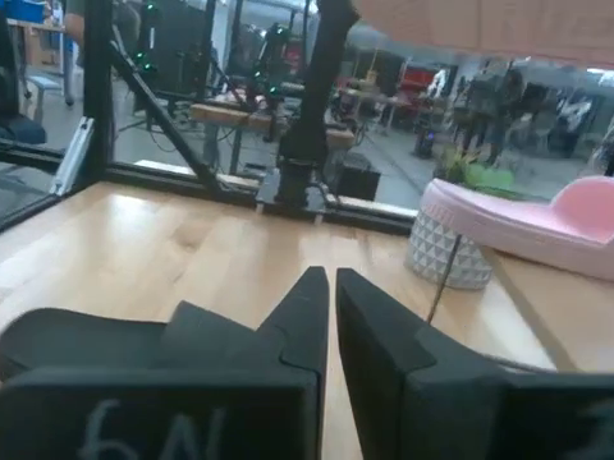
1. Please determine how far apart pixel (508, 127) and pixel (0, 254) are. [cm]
433.5 cm
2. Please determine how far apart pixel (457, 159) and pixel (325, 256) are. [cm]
23.6 cm
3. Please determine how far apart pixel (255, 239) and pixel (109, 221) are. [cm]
21.0 cm
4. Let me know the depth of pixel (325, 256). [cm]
61.9 cm
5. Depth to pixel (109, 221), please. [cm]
57.9 cm
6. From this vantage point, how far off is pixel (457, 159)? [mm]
607 mm
